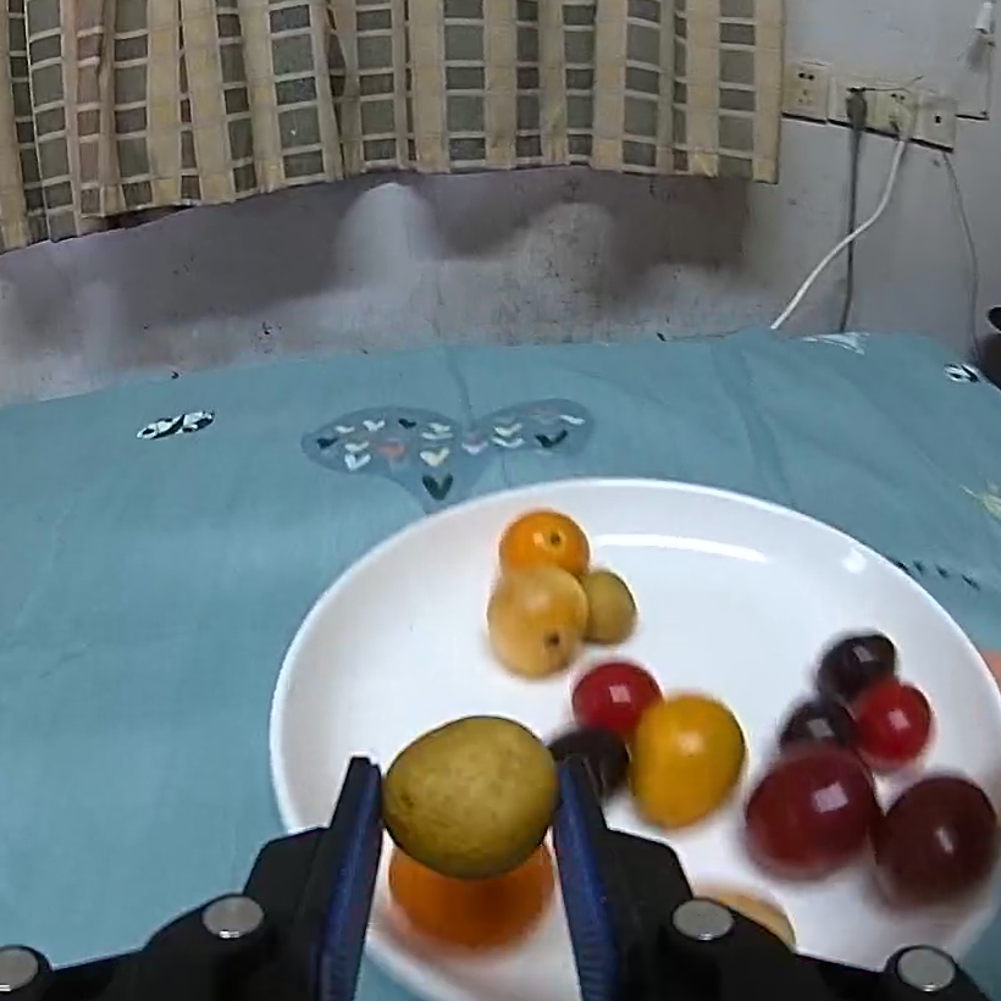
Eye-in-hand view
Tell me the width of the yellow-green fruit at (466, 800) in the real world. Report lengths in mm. 26 millimeters
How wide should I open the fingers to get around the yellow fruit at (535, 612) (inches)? 1.4 inches
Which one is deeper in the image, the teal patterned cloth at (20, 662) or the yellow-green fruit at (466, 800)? the teal patterned cloth
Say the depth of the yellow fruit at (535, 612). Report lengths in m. 0.264 meters
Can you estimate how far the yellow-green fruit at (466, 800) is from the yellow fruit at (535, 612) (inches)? 6.3 inches
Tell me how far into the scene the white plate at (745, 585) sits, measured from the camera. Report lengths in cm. 30.8 centimeters
